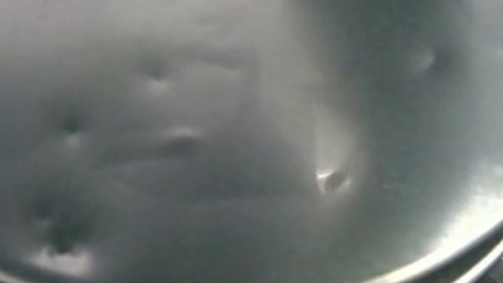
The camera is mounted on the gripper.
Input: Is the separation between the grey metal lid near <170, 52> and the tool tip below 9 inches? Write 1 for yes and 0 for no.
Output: 1
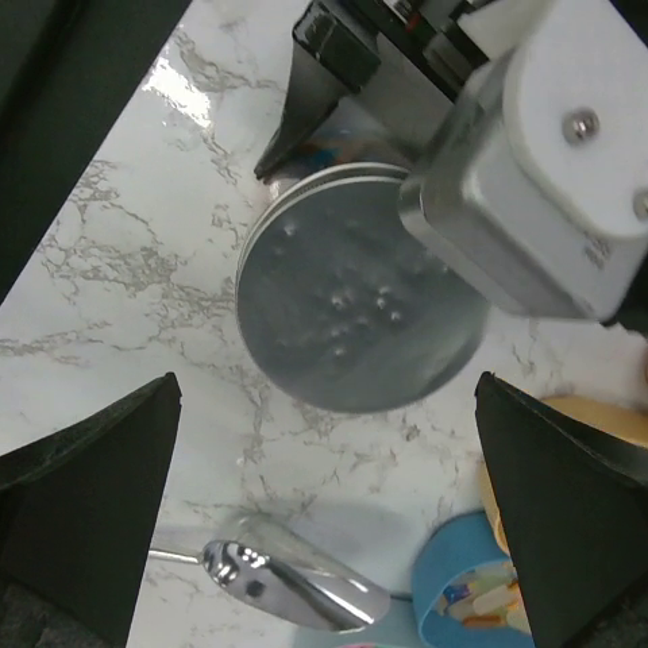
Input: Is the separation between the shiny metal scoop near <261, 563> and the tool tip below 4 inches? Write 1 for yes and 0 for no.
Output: 0
